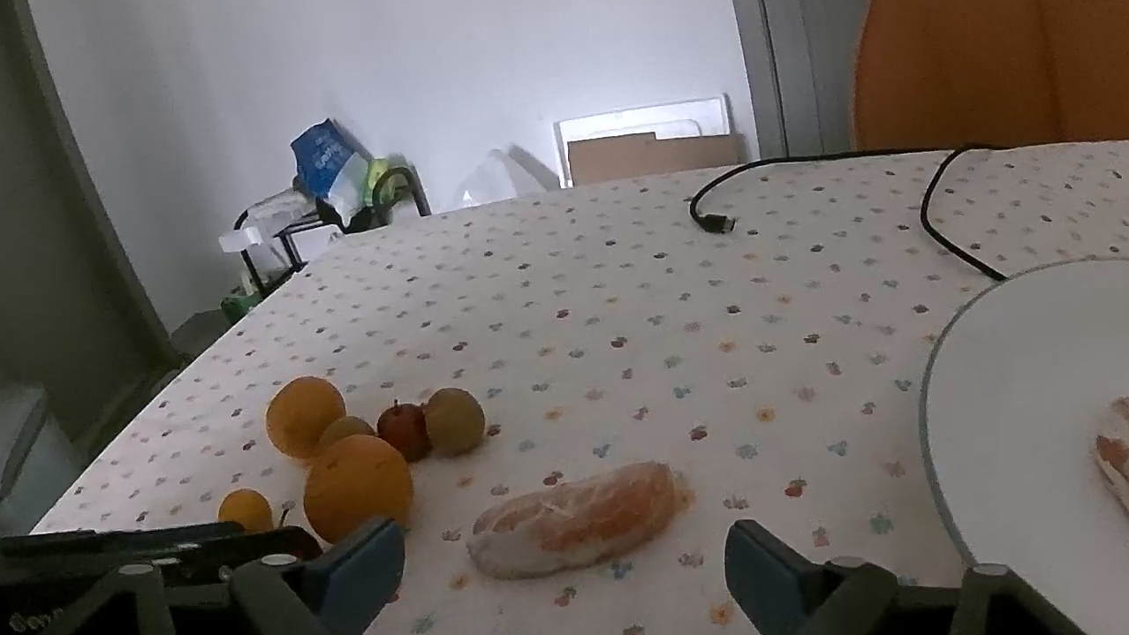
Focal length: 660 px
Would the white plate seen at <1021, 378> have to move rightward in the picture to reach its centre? no
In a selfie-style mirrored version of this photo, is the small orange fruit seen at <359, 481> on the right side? yes
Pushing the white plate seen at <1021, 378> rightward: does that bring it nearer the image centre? no
